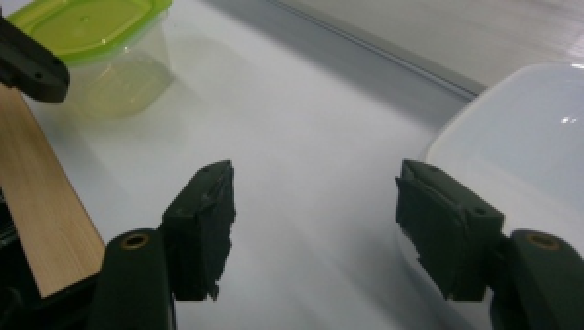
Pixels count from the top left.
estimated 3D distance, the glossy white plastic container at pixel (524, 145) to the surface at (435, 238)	15.9 centimetres.
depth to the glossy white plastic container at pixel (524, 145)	18.9 centimetres.
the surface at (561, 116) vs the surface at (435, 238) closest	The surface at (435, 238).
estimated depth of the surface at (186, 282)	7.3 centimetres.
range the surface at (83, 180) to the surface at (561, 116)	31.2 centimetres.
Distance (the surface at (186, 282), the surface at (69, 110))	23.8 centimetres.
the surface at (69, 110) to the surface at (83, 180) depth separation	3.9 centimetres.
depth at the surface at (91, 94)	24.9 centimetres.
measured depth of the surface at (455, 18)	24.9 centimetres.
